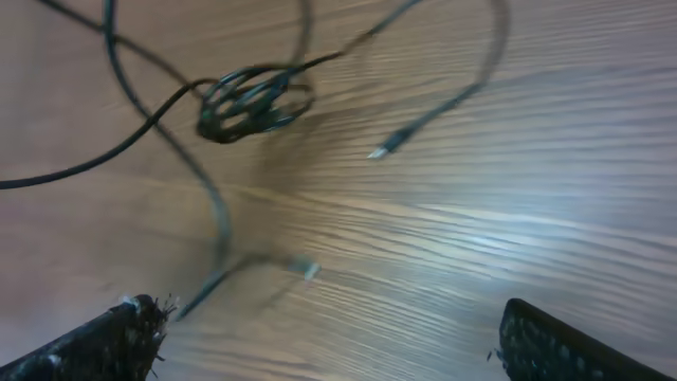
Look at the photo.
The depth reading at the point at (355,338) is 31.2 centimetres.
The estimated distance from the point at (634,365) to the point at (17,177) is 97.6 centimetres.
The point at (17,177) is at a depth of 71.5 centimetres.
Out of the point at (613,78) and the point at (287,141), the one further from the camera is the point at (287,141).
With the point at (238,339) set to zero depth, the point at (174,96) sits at 13.7 centimetres.
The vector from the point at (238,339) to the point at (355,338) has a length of 14.1 centimetres.
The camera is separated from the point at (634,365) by 6.2 centimetres.
